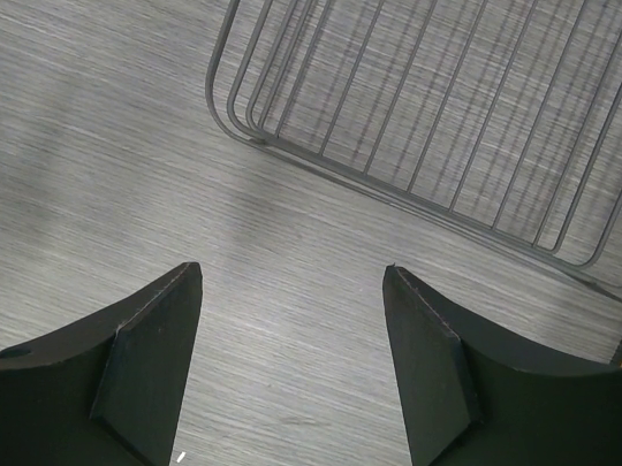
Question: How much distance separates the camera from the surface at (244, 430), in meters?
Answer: About 0.314 meters.

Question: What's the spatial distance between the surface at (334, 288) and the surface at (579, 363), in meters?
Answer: That's roughly 0.240 meters.

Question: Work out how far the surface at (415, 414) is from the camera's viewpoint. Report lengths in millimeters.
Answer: Its depth is about 113 millimeters.

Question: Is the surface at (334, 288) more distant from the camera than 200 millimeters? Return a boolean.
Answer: true

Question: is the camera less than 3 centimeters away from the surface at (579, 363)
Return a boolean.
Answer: false

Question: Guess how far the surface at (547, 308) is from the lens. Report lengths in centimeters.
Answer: It's 32.3 centimeters away.

